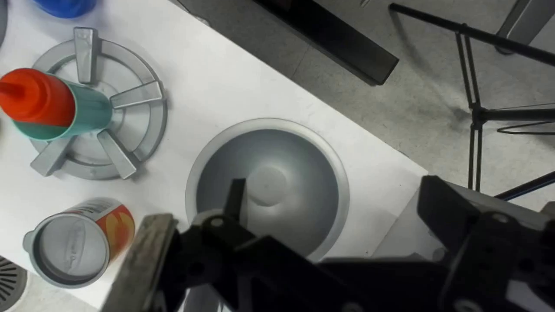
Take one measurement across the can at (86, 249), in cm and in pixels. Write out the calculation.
Real size ≈ 6.3 cm
Opposite edges: (67, 209), (100, 276)
Size in pixels = √((100 - 67)² + (276 - 209)²) = 75 px
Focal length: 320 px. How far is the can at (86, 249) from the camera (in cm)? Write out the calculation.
Distance from the camera = focal length · real size / size in pixels = 320 · 6.3 / 75 = 26.9 cm
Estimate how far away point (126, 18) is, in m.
0.315
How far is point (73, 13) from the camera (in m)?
0.290
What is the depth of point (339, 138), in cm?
34.1
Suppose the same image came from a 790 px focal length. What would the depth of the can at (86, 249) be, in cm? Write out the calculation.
Distance from the camera = focal length · real size / size in pixels = 790 · 6.3 / 75 = 66.4 cm
